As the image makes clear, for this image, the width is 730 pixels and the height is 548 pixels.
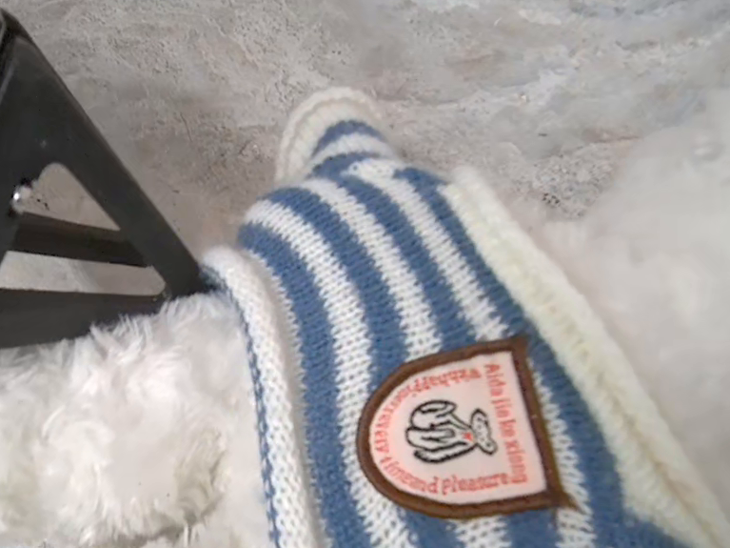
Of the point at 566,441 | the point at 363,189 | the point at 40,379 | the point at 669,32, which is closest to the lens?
the point at 566,441

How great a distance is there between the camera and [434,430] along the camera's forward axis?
0.424ft

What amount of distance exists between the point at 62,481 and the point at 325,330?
0.07m

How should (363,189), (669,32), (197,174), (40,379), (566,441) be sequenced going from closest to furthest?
(566,441)
(40,379)
(363,189)
(197,174)
(669,32)

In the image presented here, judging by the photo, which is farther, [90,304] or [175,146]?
[175,146]

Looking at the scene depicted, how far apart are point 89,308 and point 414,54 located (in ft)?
0.66

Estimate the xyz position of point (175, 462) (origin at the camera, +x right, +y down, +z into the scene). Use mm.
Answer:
(-46, 42, 145)

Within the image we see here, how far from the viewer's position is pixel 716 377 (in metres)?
0.14

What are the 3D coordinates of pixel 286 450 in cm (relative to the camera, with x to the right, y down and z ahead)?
(-1.6, 3.3, 12.6)

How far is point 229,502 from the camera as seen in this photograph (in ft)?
0.46

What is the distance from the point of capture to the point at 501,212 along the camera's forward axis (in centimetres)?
16.7

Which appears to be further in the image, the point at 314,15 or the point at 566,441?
the point at 314,15

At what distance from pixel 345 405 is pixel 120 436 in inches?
2.26

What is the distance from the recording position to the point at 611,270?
0.523 ft

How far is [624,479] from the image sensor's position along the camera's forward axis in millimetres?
126

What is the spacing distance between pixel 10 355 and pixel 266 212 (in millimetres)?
76

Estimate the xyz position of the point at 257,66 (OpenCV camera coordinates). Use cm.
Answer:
(-5.3, -8.6, 31.1)

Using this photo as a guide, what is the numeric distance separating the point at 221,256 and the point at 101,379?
0.140ft

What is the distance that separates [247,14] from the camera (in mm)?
328

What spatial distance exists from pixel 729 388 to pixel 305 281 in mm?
87

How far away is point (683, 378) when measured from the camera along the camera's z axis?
0.464ft

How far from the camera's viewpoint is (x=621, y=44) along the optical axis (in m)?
0.31

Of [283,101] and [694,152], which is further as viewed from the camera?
[283,101]
